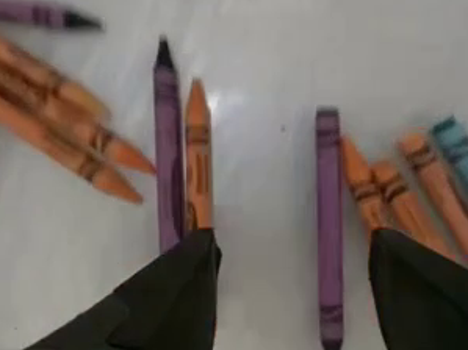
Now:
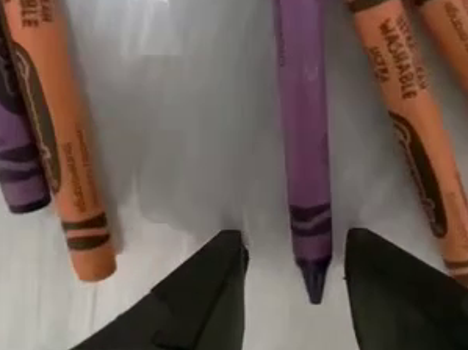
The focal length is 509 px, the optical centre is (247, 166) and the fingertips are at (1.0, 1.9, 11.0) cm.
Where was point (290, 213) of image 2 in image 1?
[319, 310]
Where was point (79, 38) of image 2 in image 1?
[215, 204]
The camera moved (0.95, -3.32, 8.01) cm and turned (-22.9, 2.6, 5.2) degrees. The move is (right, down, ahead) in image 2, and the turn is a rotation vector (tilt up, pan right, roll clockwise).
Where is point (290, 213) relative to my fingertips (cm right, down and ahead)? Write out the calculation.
Match in image 1: (319, 310)
Lens distortion: small
Corrected for the turn = (319, 310) rotated by (22.9, -2.6, -5.2) degrees = (297, 97)
Disparity in y = 97 - 213 = -116 px
Pixels from centre = 97 - 166 = -69 px
Depth = (focal length * move down - pixels from centre * move ahead) / disparity = (509 * (-3.32) - (-69) * 8.01) / (-116) = (-1689.88 - (-552.69)) / (-116) = -1137.19 / (-116) = 9.8 cm
Right of the camera = (x - centre x) * depth / focal length = (290 - 247) * 9.8 / 509 = 0.8 cm
Down from the camera = (y - centre y) * depth / focal length = (213 - 166) * 9.8 / 509 = 0.9 cm
Offset = (right, down, depth) - fingertips = (0.8, 0.9, 9.8) - (1.0, 1.9, 11.0) = (-0.2, -1.0, -1.2) cm
If I closed now, would that point be between the fingertips? maybe
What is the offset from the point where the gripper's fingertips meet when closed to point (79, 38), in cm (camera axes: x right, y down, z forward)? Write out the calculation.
Match in image 1: (215, 204)
Lens distortion: small
Corrected for the turn = (215, 204) rotated by (22.9, -2.6, -5.2) degrees = (183, -1)
Disparity in x = 183 - 79 = 104 px
Pixels from centre = 183 - 247 = -64 px
Depth = (focal length * move right - pixels from centre * move ahead) / disparity = (509 * 0.95 - (-64) * 8.01) / 104 = (483.55 - (-512.64)) / 104 = 996.19 / 104 = 9.6 cm
Right of the camera = (x - centre x) * depth / focal length = (79 - 247) * 9.6 / 509 = -3.2 cm
Down from the camera = (y - centre y) * depth / focal length = (38 - 166) * 9.6 / 509 = -2.4 cm
Offset = (right, down, depth) - fingertips = (-3.2, -2.4, 9.6) - (1.0, 1.9, 11.0) = (-4.2, -4.3, -1.4) cm
If I closed now, would that point be between the fingertips? no
